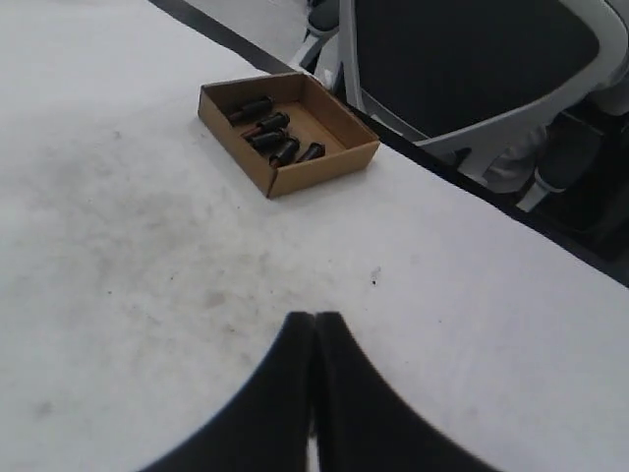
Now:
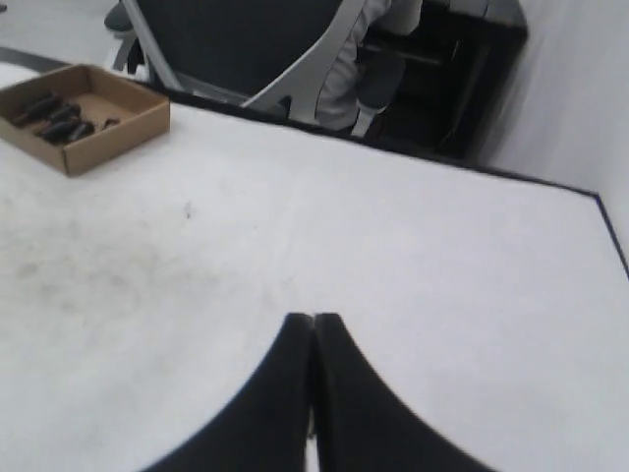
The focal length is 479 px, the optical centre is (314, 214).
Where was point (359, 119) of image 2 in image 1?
[530, 191]
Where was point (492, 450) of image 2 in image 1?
out of view
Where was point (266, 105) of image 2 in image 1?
[443, 151]
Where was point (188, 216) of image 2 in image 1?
[373, 282]
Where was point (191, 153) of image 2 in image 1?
[383, 204]
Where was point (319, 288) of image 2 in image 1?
[505, 431]
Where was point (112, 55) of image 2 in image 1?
[303, 52]
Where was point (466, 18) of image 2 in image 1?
out of view
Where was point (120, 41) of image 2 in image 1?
[315, 39]
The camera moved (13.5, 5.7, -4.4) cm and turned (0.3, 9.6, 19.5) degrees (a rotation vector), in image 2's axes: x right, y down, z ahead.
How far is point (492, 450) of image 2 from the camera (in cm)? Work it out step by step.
In image 1: out of view, so can't triangulate
Depth by eye ≈ 36.9 cm
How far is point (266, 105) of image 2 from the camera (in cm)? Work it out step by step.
In image 1: (443, 151)
Lens distortion: small
Without the rotation = (443, 151) rotated by (-0.3, -9.6, -19.5) degrees = (334, 130)
Disparity in x = 334 - 266 = 68 px
Pixels from centre = 334 - 314 = 20 px
Depth = (focal length · move right - pixels from centre · move ahead) / disparity = (479 · 13.5 - 20 · (-4.4)) / 68 = (6466.5 - (-88)) / 68 = 6554.5 / 68 = 96.4 cm
